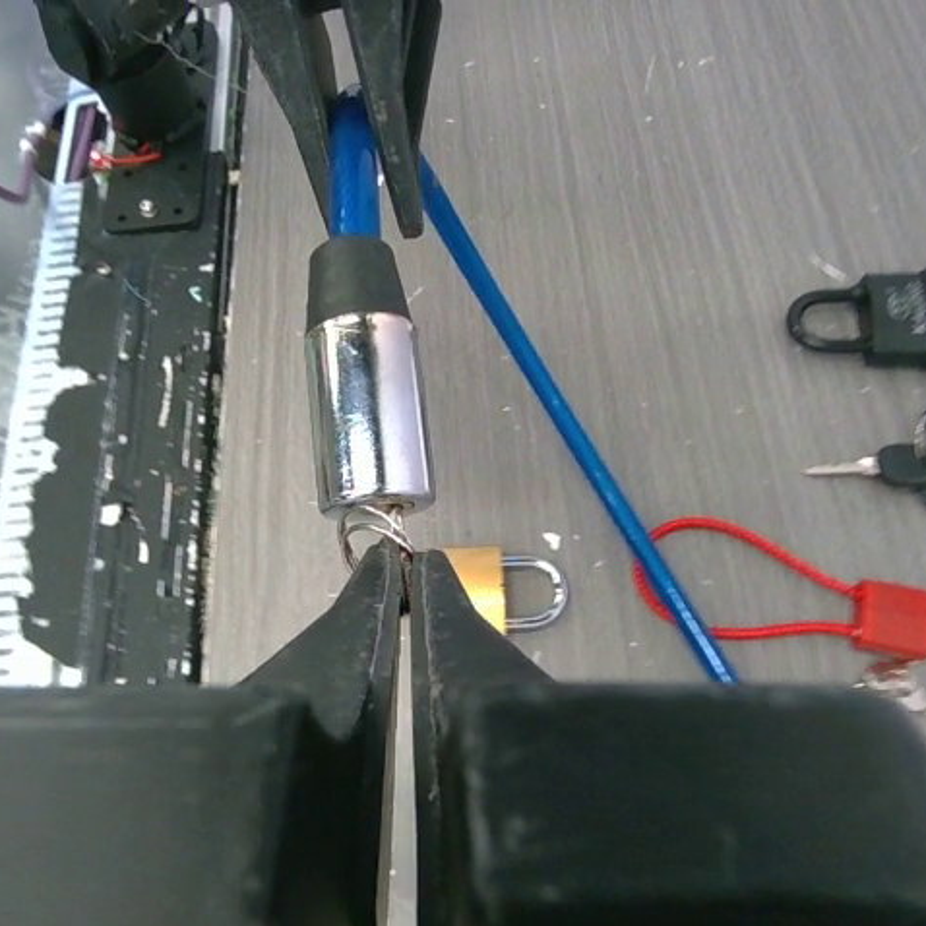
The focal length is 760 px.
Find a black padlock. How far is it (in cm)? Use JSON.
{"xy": [913, 314], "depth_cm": 41.0}
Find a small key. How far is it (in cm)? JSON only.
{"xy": [899, 465], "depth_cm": 39.4}
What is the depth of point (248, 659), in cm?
40.7
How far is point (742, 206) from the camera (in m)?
0.48
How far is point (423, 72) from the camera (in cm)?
22.4
